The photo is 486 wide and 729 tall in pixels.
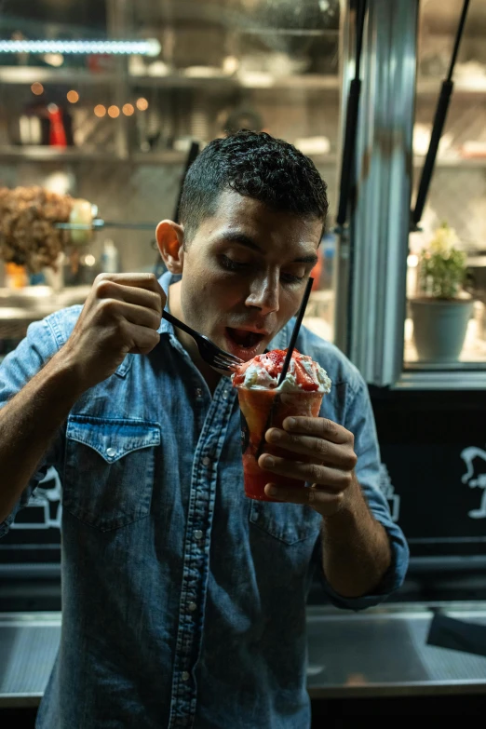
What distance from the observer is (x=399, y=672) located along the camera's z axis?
2143 millimetres

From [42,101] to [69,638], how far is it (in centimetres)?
418

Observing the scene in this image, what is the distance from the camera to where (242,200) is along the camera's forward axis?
121cm

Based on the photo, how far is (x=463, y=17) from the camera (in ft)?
6.72

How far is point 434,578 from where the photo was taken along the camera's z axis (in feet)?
8.48

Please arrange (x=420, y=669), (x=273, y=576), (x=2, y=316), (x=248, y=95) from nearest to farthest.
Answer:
(x=273, y=576) → (x=420, y=669) → (x=2, y=316) → (x=248, y=95)

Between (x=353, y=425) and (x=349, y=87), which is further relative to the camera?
(x=349, y=87)

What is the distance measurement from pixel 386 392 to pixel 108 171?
10.2 feet

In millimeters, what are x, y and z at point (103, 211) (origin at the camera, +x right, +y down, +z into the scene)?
(-1006, -1104, 4711)

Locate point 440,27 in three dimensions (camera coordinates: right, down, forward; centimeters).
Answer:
(86, -146, 282)

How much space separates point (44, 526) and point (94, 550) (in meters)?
1.22

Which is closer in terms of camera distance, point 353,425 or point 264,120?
point 353,425

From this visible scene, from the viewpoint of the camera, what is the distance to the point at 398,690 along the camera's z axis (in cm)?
210

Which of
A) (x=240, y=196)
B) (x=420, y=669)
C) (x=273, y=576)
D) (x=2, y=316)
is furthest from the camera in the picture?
(x=2, y=316)

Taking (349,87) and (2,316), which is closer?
(349,87)

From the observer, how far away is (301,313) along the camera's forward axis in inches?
39.8

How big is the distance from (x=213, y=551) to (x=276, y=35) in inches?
139

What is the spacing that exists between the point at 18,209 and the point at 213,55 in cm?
230

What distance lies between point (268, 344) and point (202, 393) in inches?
7.0

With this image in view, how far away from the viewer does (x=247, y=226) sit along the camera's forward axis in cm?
119

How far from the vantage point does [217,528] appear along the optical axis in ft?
4.64

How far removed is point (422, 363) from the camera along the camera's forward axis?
99.2 inches

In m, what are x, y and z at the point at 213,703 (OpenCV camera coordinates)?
(-0.06, 0.73, 1.40)
